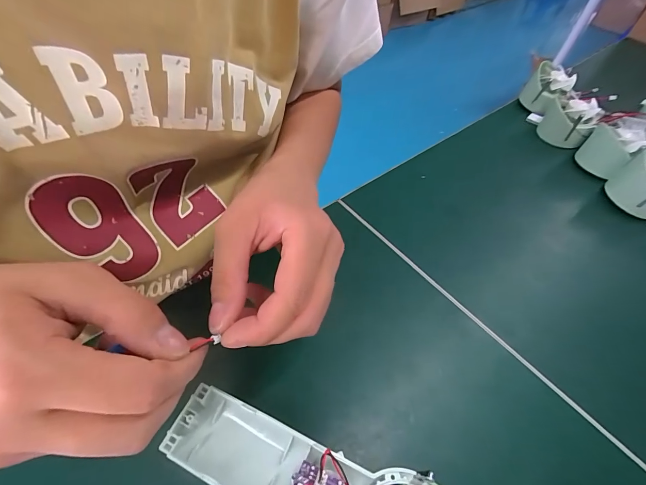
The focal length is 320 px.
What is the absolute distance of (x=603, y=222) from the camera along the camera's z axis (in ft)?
1.51

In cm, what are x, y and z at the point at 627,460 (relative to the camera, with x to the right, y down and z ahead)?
(21.2, 15.2, 22.4)

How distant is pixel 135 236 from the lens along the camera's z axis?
231 millimetres

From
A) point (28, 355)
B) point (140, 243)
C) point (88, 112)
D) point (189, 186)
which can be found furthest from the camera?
point (189, 186)

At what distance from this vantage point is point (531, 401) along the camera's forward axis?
257mm

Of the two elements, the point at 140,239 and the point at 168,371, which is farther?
the point at 140,239

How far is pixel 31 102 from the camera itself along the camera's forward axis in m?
0.15

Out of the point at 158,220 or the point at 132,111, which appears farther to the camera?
the point at 158,220

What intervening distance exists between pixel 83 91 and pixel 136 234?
3.93 inches

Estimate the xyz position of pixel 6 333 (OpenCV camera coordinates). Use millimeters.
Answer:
(-117, 34, 119)

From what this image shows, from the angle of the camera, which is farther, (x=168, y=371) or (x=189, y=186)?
(x=189, y=186)

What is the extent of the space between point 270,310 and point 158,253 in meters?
0.12

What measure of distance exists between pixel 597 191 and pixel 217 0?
19.38 inches

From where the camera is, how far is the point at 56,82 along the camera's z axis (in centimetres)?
15.6

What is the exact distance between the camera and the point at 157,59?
164 millimetres

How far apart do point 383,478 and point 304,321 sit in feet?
0.33

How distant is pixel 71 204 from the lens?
0.654ft

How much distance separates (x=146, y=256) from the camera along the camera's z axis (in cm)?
23.5

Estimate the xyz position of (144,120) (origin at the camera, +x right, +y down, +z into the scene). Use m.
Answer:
(-0.103, -0.070, 0.185)

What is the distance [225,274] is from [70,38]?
0.422 feet

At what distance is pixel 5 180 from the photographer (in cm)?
16.8

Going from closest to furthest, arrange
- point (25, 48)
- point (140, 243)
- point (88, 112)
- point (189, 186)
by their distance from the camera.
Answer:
point (25, 48) < point (88, 112) < point (140, 243) < point (189, 186)

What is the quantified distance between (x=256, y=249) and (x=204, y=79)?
0.10m
